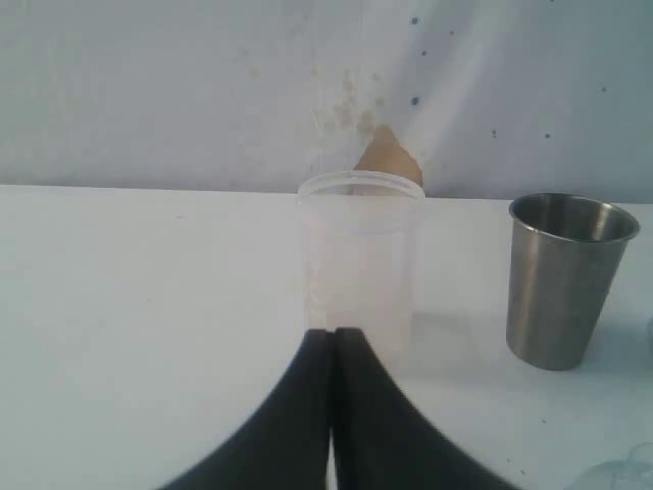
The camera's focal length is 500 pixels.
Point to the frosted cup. <362, 260>
